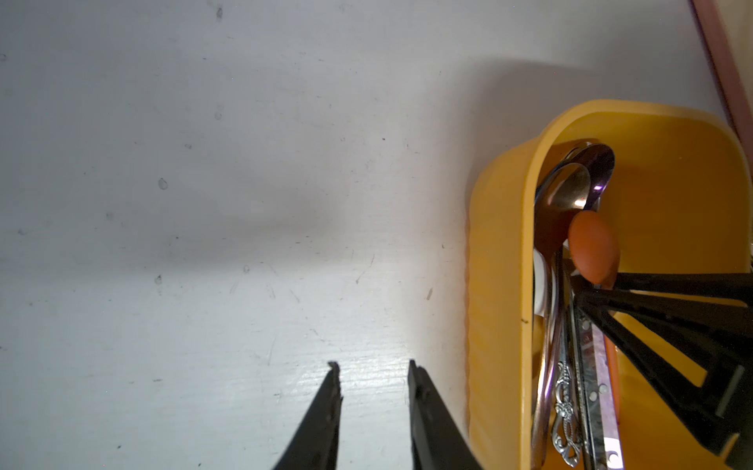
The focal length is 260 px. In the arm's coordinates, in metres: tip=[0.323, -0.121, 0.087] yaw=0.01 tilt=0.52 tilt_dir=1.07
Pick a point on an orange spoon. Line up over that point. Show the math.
Orange spoon: at (592, 239)
Spot straight below the gripper: (343, 313)
Error right in the image: about 0.151 m
Error up in the image: about 0.042 m
Image right, in the arm's axes = (cos(yaw), sin(yaw)) = (cos(0.01), sin(0.01)) = (1.000, 0.010)
Image up, in the arm's axes = (-sin(yaw), cos(yaw)) = (-0.010, 1.000)
Move = error right * image right + error up * image up = 0.151 * (1.000, 0.010) + 0.042 * (-0.010, 1.000) = (0.151, 0.044) m
Goal = tip + move = (0.323, -0.121) + (0.151, 0.044) = (0.474, -0.077) m
Distance to move = sqrt(0.151^2 + 0.044^2) = 0.157 m
Lined up already (within 0.02 m)? 0.157 >= 0.02, so no
